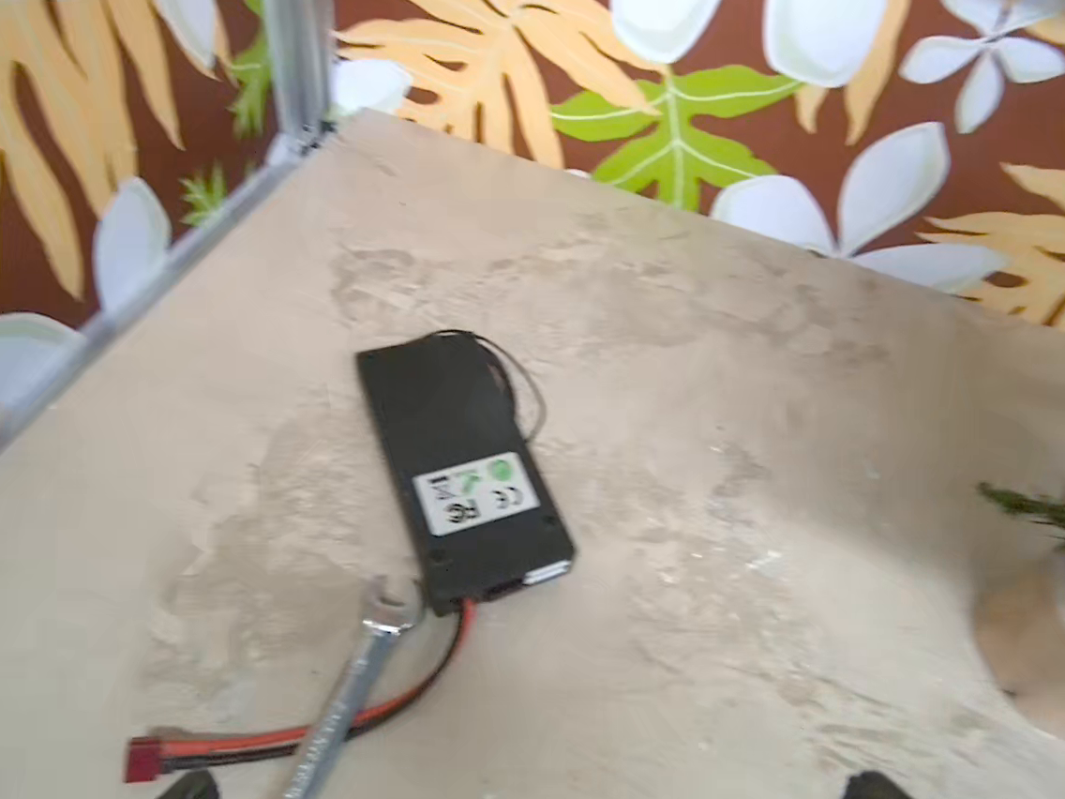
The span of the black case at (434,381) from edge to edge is 65 mm.
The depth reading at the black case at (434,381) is 326 mm.
